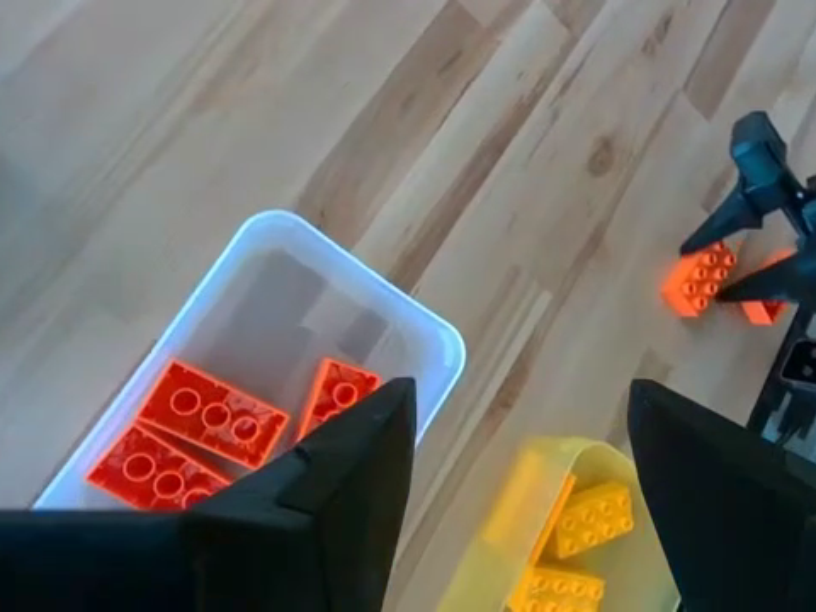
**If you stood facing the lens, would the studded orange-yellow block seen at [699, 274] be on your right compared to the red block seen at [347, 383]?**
no

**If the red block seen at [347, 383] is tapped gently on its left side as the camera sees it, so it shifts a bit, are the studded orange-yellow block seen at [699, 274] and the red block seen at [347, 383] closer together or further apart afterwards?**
closer together

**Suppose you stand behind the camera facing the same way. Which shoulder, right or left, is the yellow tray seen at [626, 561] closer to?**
right

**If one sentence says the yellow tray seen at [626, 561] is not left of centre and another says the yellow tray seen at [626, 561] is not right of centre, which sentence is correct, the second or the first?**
the first

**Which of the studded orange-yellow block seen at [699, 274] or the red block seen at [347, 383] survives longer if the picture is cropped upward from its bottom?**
the studded orange-yellow block

